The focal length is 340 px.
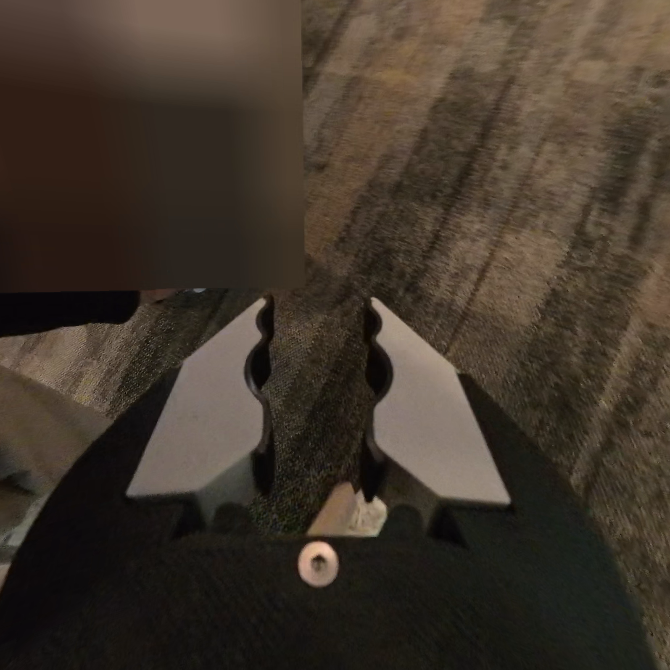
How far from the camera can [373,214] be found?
0.77m

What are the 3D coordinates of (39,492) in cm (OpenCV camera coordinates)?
(-33.8, 17.8, 37.3)

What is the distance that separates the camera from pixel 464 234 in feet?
2.35

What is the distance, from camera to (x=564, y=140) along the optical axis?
720 mm

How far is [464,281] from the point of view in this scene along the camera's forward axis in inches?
27.28

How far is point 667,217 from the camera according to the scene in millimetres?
644

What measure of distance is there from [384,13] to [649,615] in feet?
4.52

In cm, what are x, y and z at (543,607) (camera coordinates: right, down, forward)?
(2.8, 3.7, 4.8)

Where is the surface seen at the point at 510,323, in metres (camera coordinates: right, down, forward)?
(0.328, -0.023, 0.656)

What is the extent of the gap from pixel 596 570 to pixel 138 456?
0.272 feet

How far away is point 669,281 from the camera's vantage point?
0.62 m

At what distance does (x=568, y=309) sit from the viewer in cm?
64.1

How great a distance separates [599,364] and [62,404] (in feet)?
2.75

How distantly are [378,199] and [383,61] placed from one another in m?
0.41

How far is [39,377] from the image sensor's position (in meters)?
0.85

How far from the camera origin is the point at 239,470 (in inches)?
2.65

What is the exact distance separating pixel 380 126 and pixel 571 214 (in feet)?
1.54

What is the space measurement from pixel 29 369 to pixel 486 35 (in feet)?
4.72
